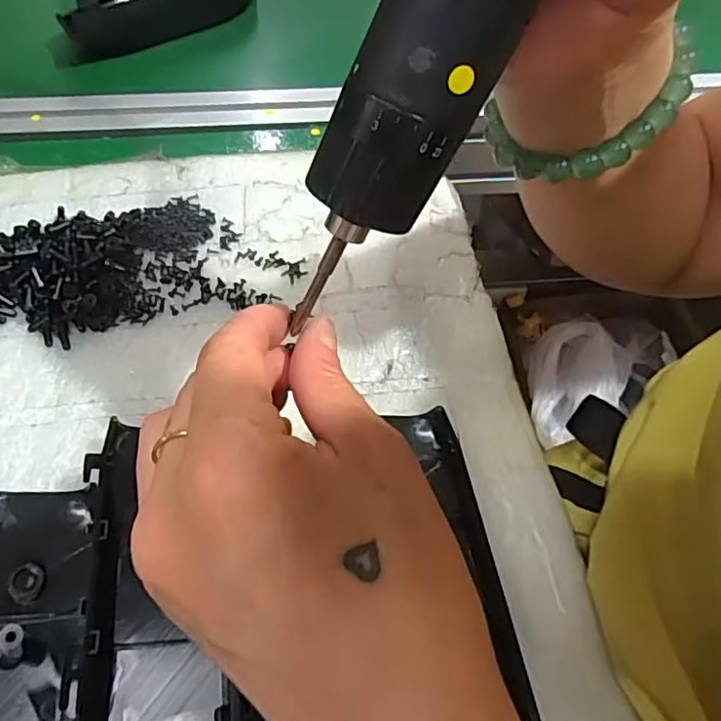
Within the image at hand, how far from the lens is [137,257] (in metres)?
0.316

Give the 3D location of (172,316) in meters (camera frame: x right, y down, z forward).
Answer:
(-0.100, -0.024, 0.305)

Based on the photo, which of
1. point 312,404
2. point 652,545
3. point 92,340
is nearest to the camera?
point 312,404

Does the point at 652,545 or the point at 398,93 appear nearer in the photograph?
the point at 398,93

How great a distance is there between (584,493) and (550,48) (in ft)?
0.897

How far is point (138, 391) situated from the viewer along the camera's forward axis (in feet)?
0.928

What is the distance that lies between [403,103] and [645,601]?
8.14 inches

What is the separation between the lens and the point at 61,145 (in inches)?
14.58

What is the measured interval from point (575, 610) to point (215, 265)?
0.229 m

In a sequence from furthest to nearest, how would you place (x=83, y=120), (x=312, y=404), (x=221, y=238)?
(x=83, y=120) > (x=221, y=238) > (x=312, y=404)

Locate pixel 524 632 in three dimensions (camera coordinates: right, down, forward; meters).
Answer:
(0.059, 0.100, 0.248)

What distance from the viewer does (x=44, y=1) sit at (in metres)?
0.517

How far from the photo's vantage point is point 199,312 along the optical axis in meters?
0.307

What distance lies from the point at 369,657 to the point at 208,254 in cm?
24.6

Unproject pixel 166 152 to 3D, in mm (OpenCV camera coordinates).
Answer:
(-131, -140, 374)

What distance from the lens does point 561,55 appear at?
0.161m

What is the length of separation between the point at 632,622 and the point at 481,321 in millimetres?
144

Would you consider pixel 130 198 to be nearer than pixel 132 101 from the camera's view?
Yes

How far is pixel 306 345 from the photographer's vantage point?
0.186 metres

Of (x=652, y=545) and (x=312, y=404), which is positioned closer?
(x=312, y=404)

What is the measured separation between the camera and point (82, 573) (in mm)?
236

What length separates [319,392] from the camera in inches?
6.82

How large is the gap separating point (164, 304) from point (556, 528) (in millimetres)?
213
